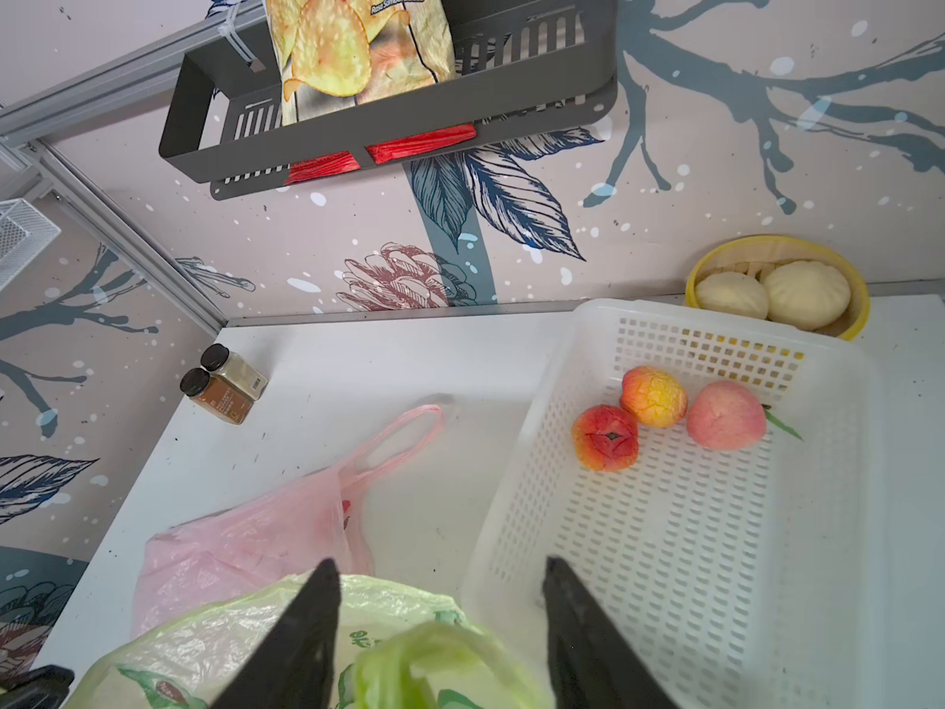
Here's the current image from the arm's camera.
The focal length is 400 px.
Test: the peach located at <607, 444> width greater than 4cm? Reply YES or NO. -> YES.
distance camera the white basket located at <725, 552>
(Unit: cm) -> 37.9cm.
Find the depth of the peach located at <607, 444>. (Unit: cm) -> 40.8cm.
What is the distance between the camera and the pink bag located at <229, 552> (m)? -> 0.523m.
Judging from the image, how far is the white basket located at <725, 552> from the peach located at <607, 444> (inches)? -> 5.4in.
